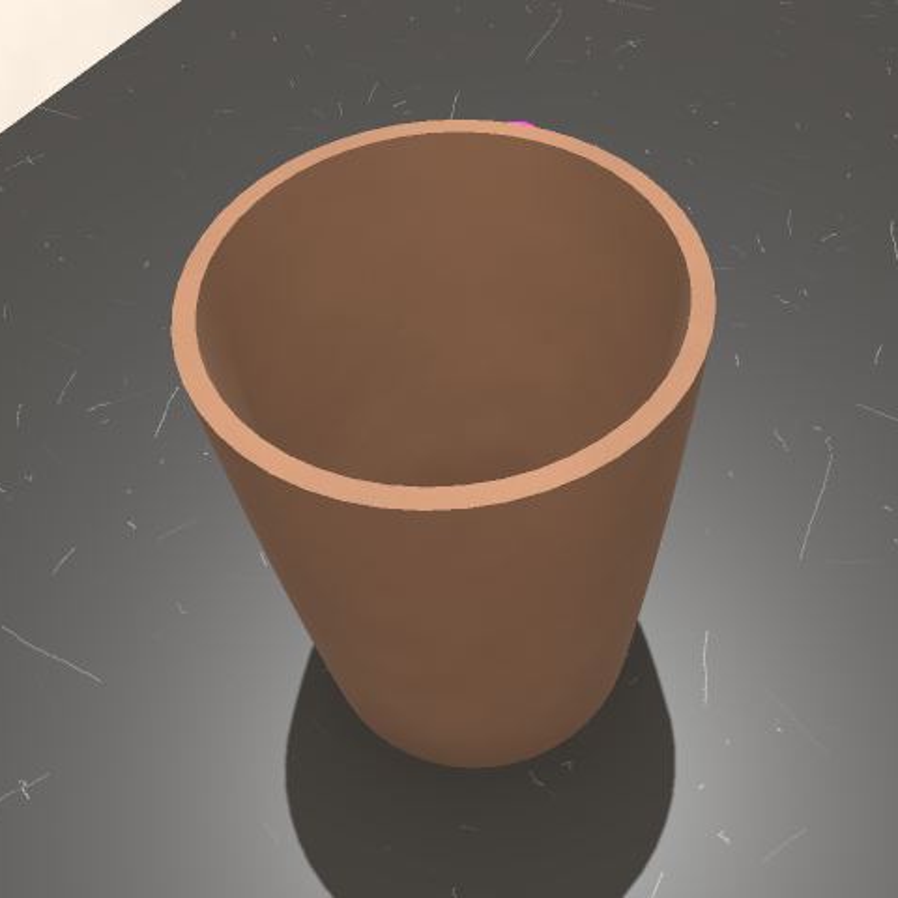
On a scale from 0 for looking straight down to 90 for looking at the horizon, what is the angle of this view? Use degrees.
36

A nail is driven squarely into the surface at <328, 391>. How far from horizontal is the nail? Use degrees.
1

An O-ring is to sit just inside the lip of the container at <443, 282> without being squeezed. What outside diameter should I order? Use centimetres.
10.6

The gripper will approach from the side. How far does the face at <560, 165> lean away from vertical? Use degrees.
0

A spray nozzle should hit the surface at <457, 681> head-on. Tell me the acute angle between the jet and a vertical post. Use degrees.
89

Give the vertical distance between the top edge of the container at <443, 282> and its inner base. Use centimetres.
15.6

